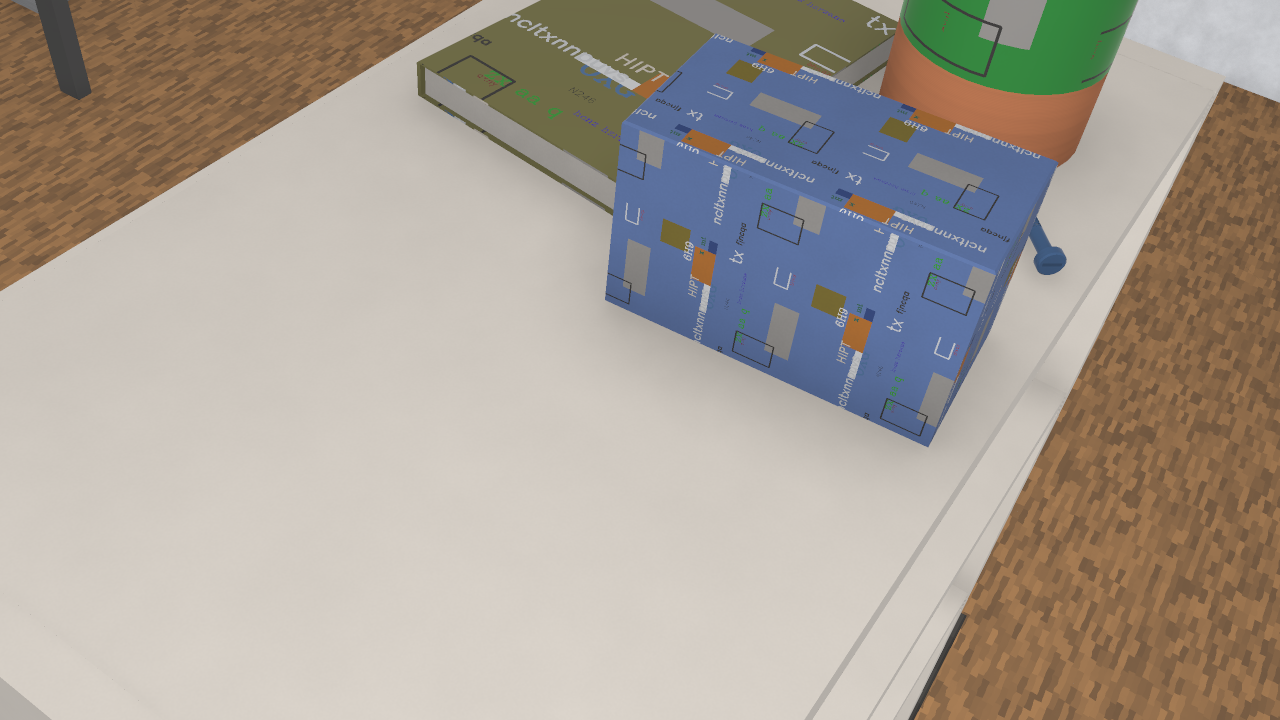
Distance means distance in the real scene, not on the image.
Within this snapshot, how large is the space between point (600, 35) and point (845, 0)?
0.394 ft

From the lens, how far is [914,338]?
38.5 centimetres

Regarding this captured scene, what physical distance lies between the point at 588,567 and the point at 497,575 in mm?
26

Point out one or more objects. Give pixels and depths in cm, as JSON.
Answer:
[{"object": "box", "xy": [819, 231], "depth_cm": 37.8}]

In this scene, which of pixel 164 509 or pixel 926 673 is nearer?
pixel 164 509

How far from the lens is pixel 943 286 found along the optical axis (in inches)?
14.46

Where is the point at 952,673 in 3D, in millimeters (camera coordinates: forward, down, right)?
(1892, 471, 469)

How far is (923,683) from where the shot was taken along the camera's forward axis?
0.961 meters

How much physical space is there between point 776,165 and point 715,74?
0.163 ft

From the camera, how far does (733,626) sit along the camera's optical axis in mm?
357

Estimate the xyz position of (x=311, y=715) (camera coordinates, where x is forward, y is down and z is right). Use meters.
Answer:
(0.327, 0.092, -0.085)

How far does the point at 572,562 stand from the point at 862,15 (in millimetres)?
316

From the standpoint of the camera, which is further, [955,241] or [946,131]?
[946,131]

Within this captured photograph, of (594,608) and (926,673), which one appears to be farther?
(926,673)

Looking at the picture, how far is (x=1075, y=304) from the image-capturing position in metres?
0.467

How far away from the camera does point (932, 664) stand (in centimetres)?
94.2

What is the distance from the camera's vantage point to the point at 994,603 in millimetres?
1987

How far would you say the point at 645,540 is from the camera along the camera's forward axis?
375 millimetres
